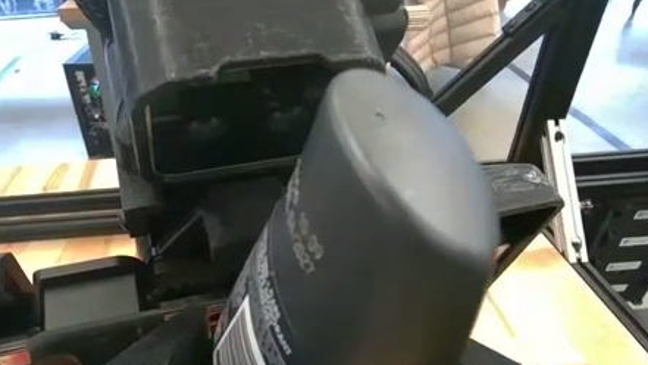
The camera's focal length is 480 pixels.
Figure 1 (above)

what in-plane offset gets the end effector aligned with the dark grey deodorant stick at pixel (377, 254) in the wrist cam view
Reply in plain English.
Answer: 4 mm to the right and 35 mm up, roughly.
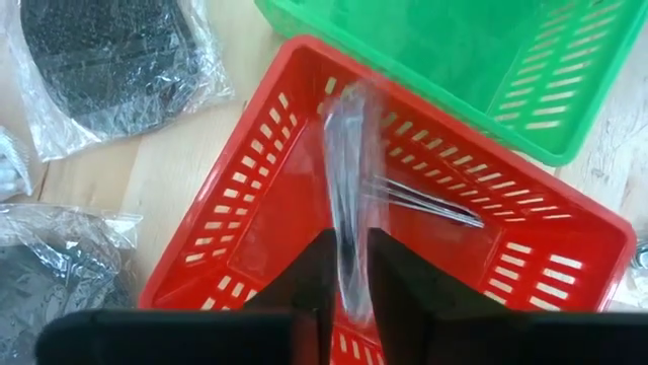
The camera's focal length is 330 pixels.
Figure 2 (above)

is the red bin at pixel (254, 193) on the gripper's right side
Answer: No.
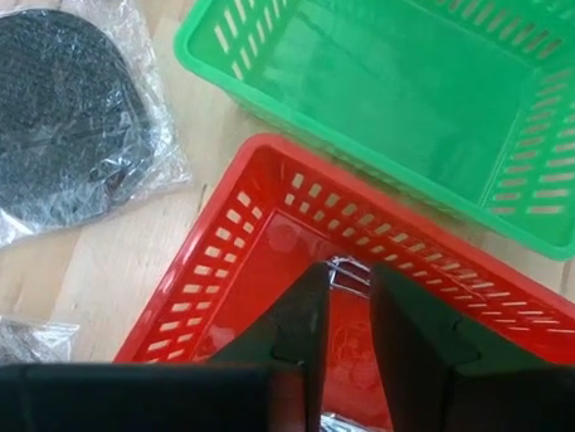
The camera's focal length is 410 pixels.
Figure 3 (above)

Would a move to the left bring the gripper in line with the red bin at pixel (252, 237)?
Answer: Yes.
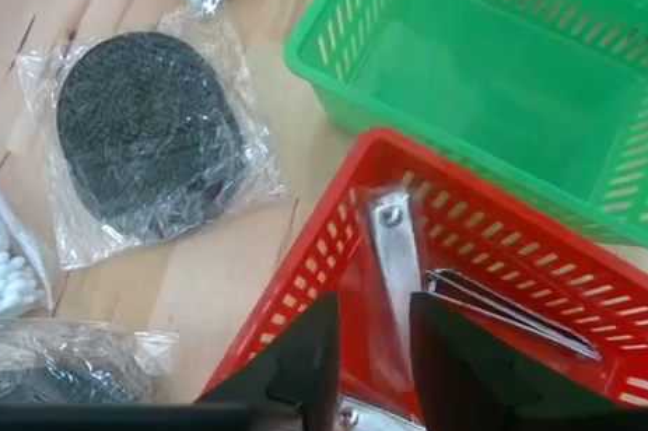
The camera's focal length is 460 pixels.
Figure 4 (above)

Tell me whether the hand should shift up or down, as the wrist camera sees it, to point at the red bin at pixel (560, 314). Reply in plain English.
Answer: Direction: down.
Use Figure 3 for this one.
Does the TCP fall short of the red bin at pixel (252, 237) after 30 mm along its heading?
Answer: Yes.
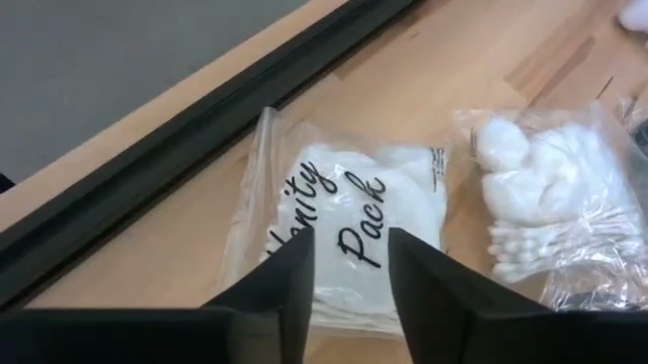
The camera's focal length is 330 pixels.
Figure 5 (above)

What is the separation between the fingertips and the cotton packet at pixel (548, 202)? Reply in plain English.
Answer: The fingertips are 103 mm from the cotton packet at pixel (548, 202).
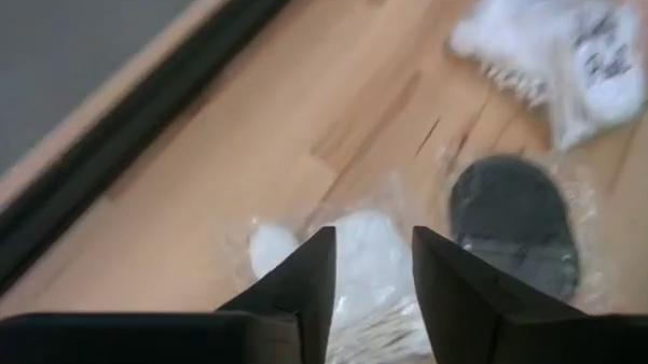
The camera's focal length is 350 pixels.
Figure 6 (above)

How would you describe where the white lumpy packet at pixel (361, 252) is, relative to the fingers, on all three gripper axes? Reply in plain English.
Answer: Should be 3 mm to the left, 34 mm down and 48 mm forward.
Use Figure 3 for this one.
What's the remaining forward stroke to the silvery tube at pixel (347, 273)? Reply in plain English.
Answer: Approximately 65 mm.
